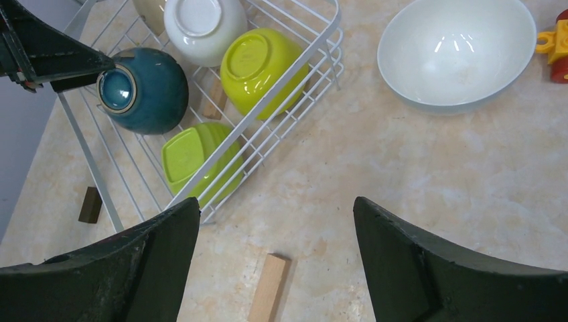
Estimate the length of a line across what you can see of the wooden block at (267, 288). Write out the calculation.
True span ≈ 2.7 cm
Edges: (257, 286), (281, 293)
Span in the image = √((281 - 257)² + (293 - 286)²) = 25 px
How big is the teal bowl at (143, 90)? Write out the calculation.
True span ≈ 11.3 cm
Edges: (125, 128), (163, 52)
Span in the image = √((163 - 125)² + (128 - 52)²) = 85 px
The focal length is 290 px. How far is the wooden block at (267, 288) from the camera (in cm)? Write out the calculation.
Depth = focal length × true span / span in the image = 290 × 2.7 / 25 = 31.3 cm
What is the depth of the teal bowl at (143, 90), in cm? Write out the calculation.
Depth = focal length × true span / span in the image = 290 × 11.3 / 85 = 38.6 cm
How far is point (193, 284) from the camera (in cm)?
37.2
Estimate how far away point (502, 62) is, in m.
0.252
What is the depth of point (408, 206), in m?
0.289
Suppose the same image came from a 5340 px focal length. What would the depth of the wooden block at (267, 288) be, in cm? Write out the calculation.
Depth = focal length × true span / span in the image = 5340 × 2.7 / 25 = 576.7 cm
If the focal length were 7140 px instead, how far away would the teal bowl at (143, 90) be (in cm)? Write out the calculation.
Depth = focal length × true span / span in the image = 7140 × 11.3 / 85 = 949.2 cm
